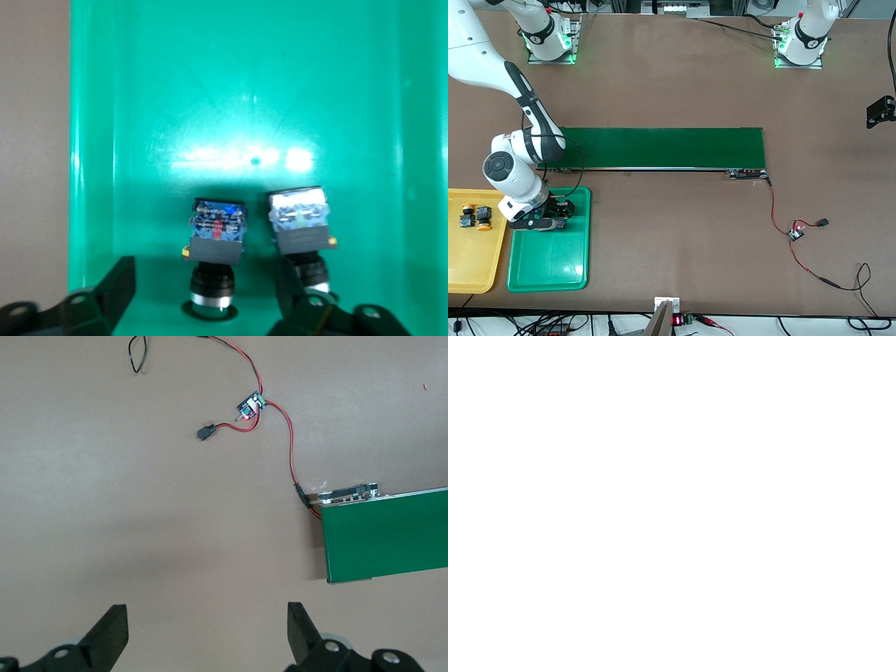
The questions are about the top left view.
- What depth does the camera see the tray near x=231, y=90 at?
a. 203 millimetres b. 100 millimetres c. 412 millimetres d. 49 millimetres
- a
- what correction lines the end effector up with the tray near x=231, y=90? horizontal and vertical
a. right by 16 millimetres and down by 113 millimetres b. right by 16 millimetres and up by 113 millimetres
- b
